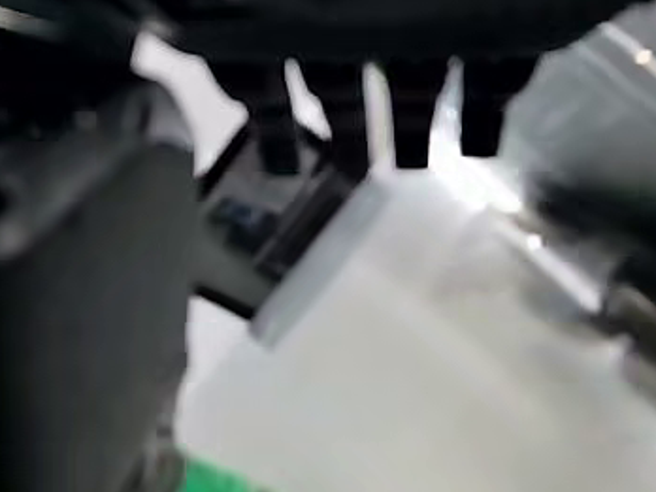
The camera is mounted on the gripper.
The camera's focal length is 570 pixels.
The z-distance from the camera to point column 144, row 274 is 0.086 m.
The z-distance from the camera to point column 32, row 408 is 0.074 m.
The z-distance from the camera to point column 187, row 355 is 0.110 m.
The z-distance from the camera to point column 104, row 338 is 0.081 m.
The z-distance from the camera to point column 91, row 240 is 0.073 m.
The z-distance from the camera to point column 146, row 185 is 0.080 m.
